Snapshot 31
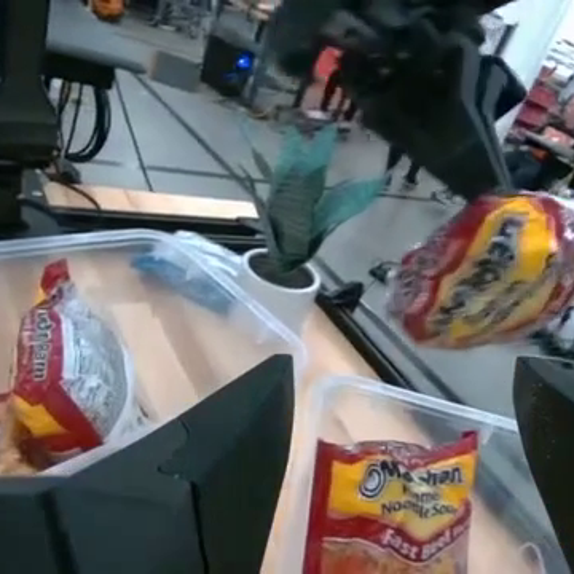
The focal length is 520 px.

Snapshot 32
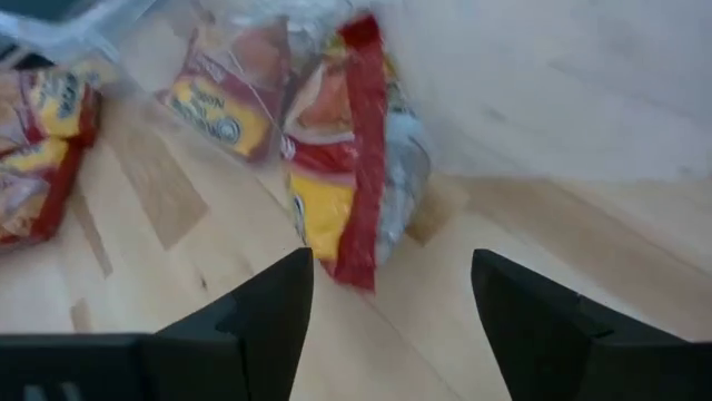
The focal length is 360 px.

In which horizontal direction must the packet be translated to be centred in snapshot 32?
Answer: right
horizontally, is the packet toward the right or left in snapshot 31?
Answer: right
